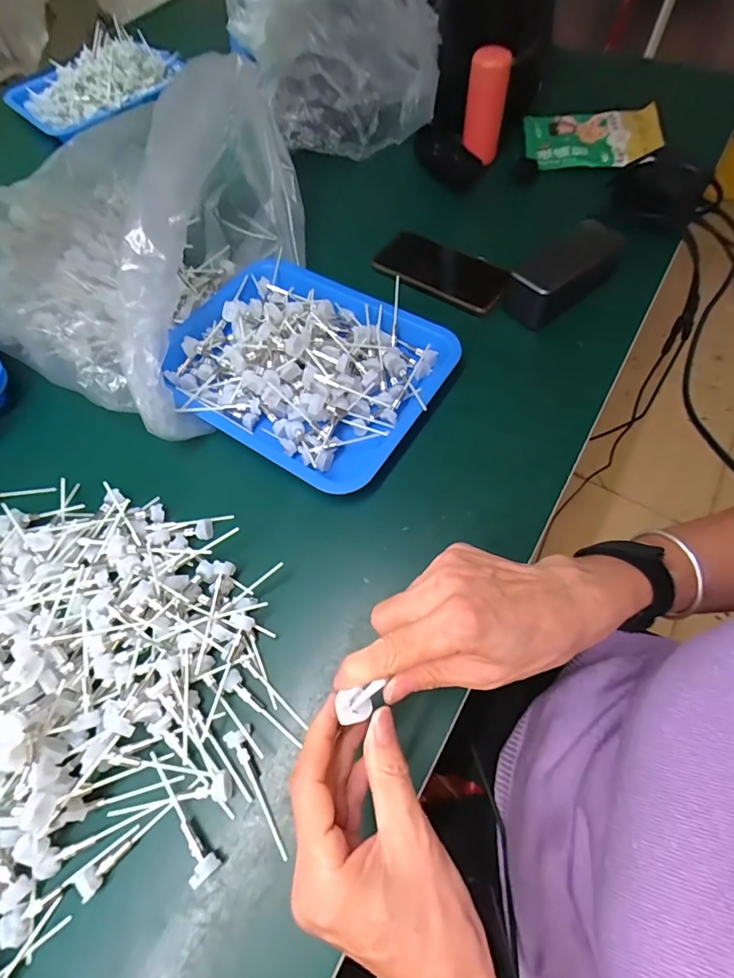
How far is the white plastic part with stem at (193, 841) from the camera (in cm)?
30.4
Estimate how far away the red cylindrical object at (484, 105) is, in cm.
59.1
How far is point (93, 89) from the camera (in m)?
0.730
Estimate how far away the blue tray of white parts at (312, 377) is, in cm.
45.9
